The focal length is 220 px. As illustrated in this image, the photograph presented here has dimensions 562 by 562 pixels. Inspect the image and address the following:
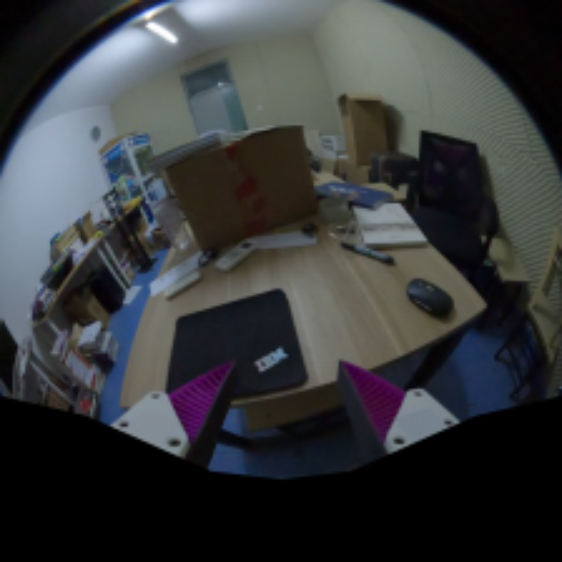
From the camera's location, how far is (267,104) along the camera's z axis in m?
2.706

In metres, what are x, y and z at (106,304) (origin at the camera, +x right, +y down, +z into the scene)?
(-1.859, 0.260, 1.759)

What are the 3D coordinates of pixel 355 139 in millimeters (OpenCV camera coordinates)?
(720, -1382, 1733)

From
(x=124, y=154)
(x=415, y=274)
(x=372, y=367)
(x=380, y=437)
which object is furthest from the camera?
(x=124, y=154)

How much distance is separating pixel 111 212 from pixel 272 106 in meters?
2.891

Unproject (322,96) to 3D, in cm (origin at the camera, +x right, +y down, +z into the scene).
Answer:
(69.3, -310.9, 265.5)

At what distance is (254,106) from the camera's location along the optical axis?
8.913ft

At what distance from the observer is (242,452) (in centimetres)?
75.5

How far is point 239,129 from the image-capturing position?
293.6 cm

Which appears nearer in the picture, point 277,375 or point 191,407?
point 191,407

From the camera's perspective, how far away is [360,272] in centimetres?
45.7

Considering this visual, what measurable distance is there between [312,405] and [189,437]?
22.65 inches

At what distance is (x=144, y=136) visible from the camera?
8.222 ft

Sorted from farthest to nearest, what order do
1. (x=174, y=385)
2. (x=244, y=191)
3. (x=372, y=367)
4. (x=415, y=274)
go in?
(x=244, y=191)
(x=415, y=274)
(x=174, y=385)
(x=372, y=367)

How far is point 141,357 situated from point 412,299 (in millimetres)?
580

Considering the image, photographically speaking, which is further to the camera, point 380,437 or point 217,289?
point 217,289

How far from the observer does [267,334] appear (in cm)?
38.2

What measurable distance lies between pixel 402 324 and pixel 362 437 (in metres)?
0.303

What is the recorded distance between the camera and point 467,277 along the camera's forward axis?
1076 mm

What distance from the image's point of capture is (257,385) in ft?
1.019

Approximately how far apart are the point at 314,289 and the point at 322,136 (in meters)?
3.545

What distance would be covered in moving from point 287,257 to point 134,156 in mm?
3345

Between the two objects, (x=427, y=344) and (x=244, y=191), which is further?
(x=244, y=191)
